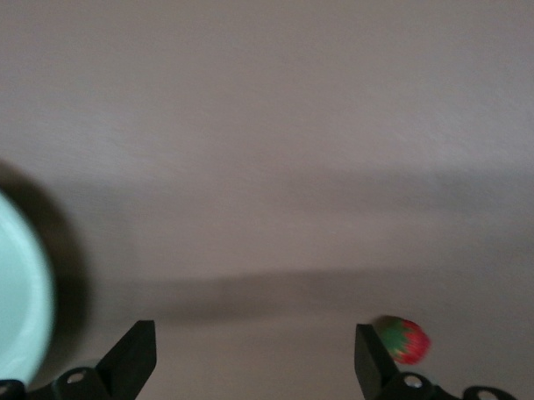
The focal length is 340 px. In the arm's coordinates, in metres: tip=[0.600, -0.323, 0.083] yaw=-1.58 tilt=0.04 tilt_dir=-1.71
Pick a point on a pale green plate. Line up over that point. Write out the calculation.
Pale green plate: at (24, 289)
Spot straight below the gripper: (259, 288)
Error right in the image ≈ -0.165 m
Error up in the image ≈ 0.006 m
Image right, in the arm's axes = (cos(yaw), sin(yaw)) = (cos(-1.58), sin(-1.58)) = (-0.009, -1.000)
Image up, in the arm's axes = (-sin(yaw), cos(yaw)) = (1.000, -0.009)
Move = error right * image right + error up * image up = -0.165 * (-0.009, -1.000) + 0.006 * (1.000, -0.009) = (0.007, 0.165) m
New position = tip + move = (0.600, -0.323) + (0.007, 0.165) = (0.607, -0.158) m
Distance to move = sqrt(0.007^2 + 0.165^2) = 0.165 m
Lined up already (within 0.02 m)? 0.165 >= 0.02, so no
